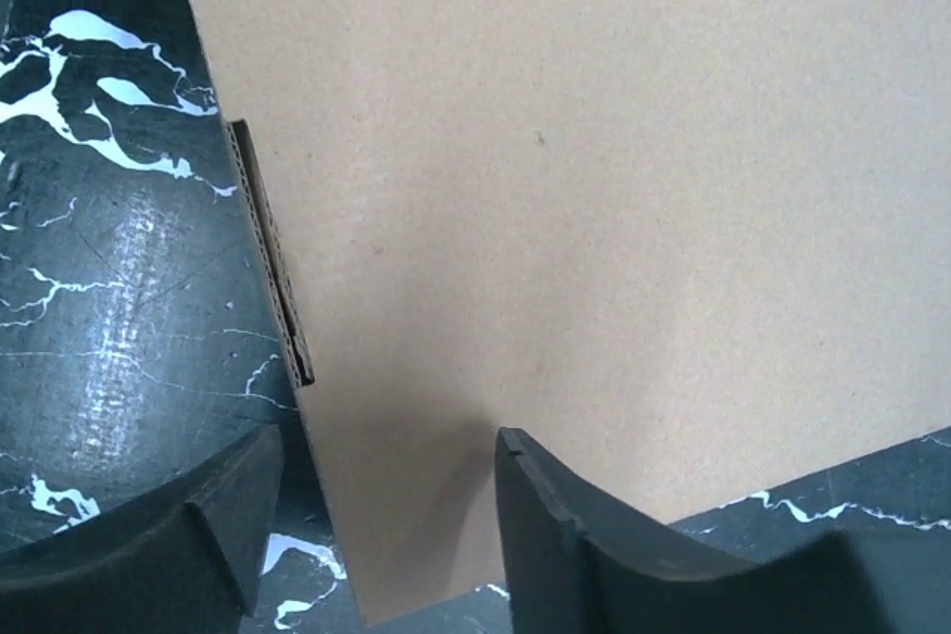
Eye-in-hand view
- finger-to-cardboard at pixel x=664, y=220 gap: 87mm
